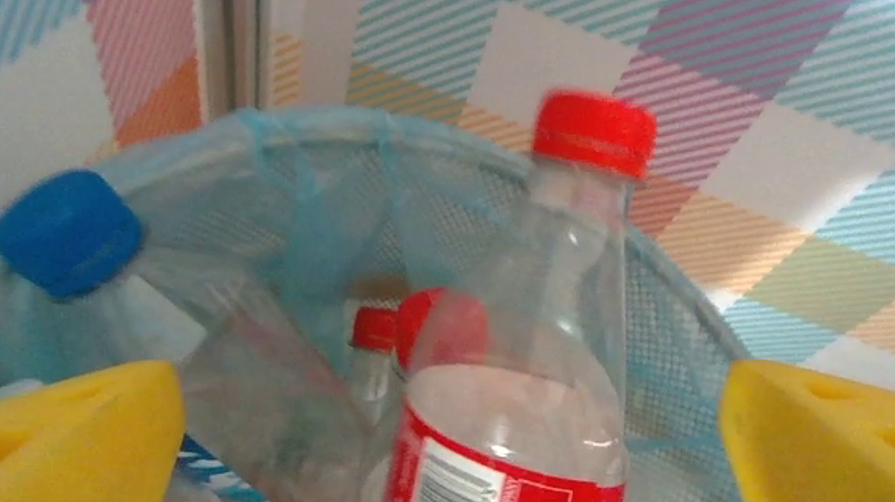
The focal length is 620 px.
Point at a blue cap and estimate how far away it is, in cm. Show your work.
Location: (68, 236)
Edge pixels: (32, 189), (105, 281)
Size in pixels = √((105 - 32)² + (281 - 189)²) = 117 px
Real size ≈ 3.2 cm
Depth = focal length · real size / size in pixels = 620 · 3.2 / 117 = 17.0 cm
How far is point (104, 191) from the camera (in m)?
0.17
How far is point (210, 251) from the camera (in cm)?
23.3
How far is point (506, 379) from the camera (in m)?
0.15
